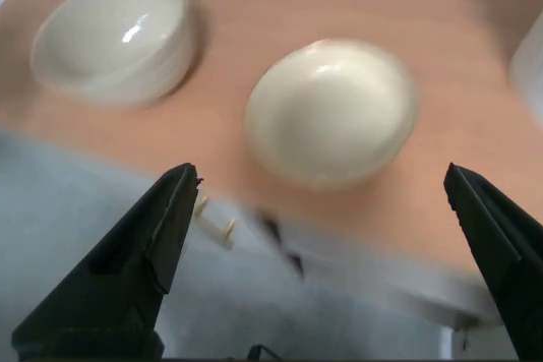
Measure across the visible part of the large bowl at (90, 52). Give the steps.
Real size ≈ 14.8 cm
Endpoints: (32, 52), (193, 52)
Apparent size = 193 - 32 = 161 px
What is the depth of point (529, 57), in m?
0.27
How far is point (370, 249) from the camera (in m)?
0.26
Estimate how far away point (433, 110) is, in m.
0.30
